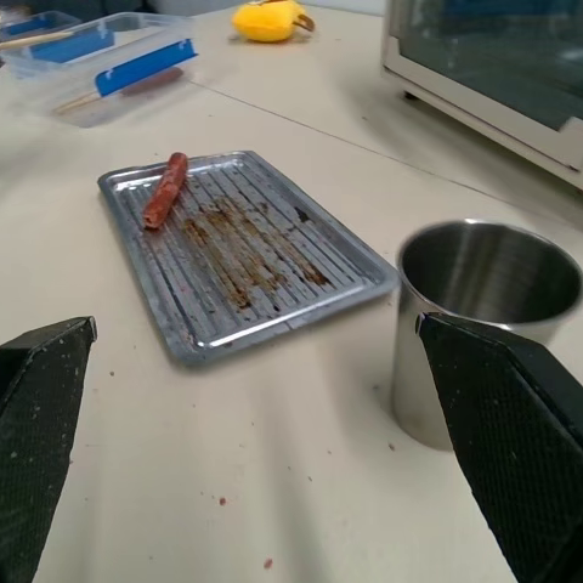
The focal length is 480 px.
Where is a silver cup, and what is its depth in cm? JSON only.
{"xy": [491, 273], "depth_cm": 20.0}
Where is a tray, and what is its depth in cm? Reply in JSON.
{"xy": [248, 261], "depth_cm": 31.6}
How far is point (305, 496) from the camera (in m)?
0.202
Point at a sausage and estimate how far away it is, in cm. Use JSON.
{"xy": [167, 191], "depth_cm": 35.8}
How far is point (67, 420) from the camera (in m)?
0.087
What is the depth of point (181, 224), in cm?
35.0
